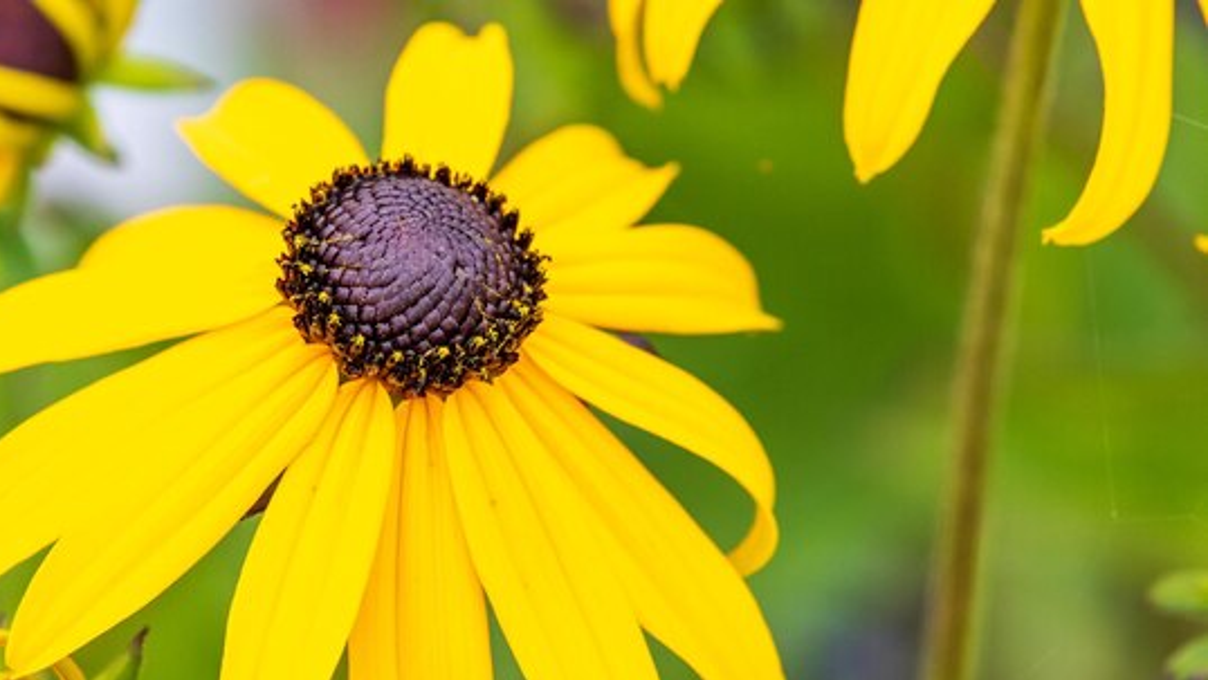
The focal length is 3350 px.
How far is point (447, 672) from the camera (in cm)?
21.9
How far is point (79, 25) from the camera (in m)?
0.269
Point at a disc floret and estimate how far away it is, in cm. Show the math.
Pixel: (412, 277)
Edge pixels: (286, 230), (537, 322)
Size in the image = √((537 - 286)² + (322 - 230)²) = 267 px
Real size ≈ 1.8 cm
Distance = focal length · real size / size in the image = 3350 · 1.8 / 267 = 22.6 cm
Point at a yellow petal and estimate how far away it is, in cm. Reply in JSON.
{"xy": [566, 622], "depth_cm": 22.0}
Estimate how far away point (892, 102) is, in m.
0.221
